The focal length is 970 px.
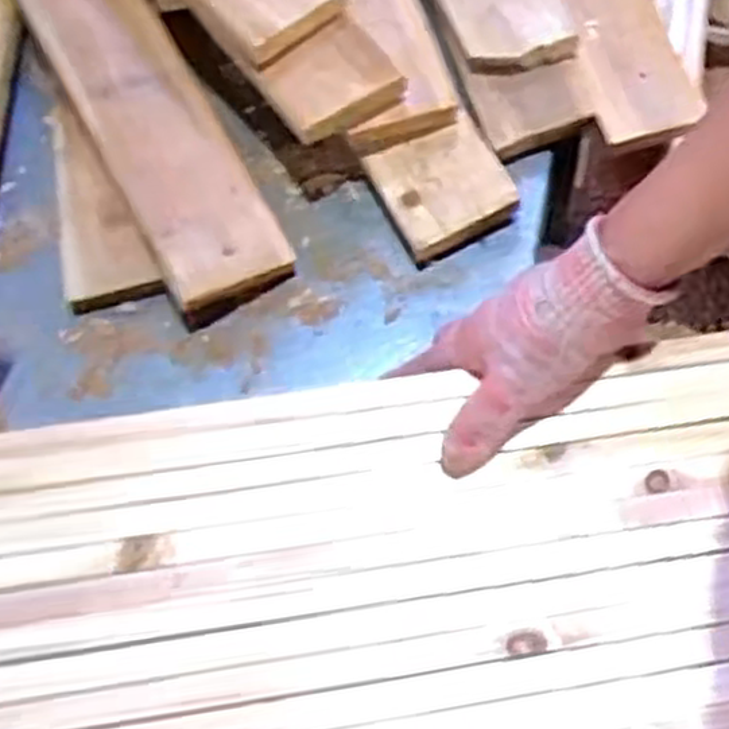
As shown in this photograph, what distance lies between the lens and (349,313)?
0.648m

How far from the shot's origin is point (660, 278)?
1.571 feet

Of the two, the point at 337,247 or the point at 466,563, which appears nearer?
the point at 466,563

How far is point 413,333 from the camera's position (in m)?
0.640

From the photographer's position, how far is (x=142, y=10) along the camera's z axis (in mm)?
737

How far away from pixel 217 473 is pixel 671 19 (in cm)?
68.8

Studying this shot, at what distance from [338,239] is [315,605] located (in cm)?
26.8

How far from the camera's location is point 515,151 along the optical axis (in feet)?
2.185

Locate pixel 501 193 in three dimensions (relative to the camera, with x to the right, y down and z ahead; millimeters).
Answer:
(92, -114, 636)

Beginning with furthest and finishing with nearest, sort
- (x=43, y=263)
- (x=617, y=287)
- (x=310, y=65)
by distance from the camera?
(x=43, y=263), (x=310, y=65), (x=617, y=287)

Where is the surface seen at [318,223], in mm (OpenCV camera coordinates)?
(-31, -99, 680)

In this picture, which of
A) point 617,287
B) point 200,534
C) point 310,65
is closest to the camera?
point 617,287

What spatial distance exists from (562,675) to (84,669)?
0.759 ft

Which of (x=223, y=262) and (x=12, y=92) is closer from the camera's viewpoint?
(x=223, y=262)

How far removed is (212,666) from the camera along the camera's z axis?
49.4cm

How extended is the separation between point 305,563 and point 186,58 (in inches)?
16.40

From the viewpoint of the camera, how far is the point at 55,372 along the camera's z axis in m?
0.652

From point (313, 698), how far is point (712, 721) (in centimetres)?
19.0

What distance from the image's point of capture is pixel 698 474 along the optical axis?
1.634ft

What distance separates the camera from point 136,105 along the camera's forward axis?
27.19 inches

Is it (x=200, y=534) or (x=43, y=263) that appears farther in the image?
(x=43, y=263)

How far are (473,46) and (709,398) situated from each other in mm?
316

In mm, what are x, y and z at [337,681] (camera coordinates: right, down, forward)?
(-11, 151, 486)
